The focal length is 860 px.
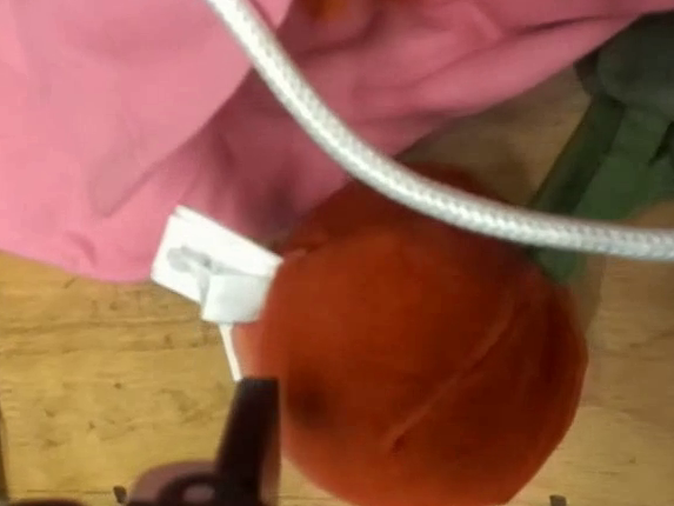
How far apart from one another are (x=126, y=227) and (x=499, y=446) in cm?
11.9

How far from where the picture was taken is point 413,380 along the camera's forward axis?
16.0cm

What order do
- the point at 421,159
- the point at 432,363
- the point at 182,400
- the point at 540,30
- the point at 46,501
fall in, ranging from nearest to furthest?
the point at 46,501 < the point at 432,363 < the point at 540,30 < the point at 421,159 < the point at 182,400

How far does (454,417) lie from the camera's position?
162 millimetres

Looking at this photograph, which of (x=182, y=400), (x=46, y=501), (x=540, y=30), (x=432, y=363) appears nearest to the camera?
(x=46, y=501)

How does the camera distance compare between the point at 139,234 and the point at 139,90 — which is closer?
the point at 139,90

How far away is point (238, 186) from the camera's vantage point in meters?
0.218

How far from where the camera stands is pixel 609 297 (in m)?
0.221

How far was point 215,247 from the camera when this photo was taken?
0.590 feet

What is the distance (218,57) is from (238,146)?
0.185 feet

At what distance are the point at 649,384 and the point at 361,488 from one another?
95mm

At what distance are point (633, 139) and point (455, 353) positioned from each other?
0.065 m

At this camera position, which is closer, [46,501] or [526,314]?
[46,501]

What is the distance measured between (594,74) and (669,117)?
0.83 inches

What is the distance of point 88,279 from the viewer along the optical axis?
264mm

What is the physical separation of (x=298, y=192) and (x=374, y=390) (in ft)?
0.238

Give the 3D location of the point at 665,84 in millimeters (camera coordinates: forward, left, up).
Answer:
(178, -67, 35)

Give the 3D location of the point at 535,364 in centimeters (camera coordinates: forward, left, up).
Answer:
(16.7, -3.9, -2.2)

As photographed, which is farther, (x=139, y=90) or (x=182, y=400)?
(x=182, y=400)

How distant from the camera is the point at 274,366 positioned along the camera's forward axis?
172mm

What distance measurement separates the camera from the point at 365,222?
0.171 m

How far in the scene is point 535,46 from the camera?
0.595ft

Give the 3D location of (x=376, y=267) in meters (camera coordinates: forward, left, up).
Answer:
(0.165, -0.008, -0.003)
